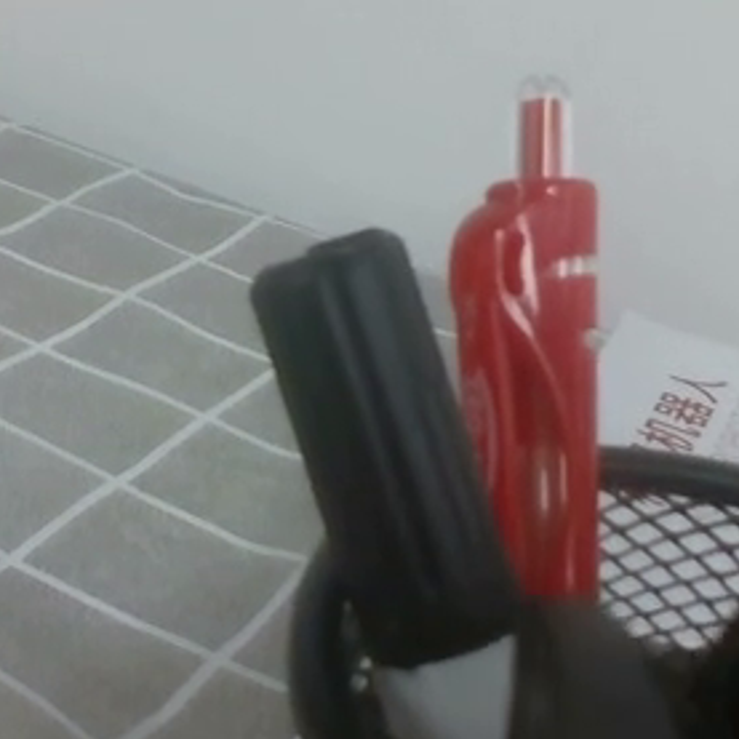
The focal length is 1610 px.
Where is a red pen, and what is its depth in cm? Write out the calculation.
Pixel: (524, 254)
Edge pixels: (460, 341), (590, 341)
Span in the image = 590 - 460 = 130 px
Actual span ~ 1.3 cm
Depth = focal length * actual span / span in the image = 1610 * 1.3 / 130 = 16.1 cm
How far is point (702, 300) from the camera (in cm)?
44.6
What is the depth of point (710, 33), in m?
0.42
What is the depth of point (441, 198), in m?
0.47
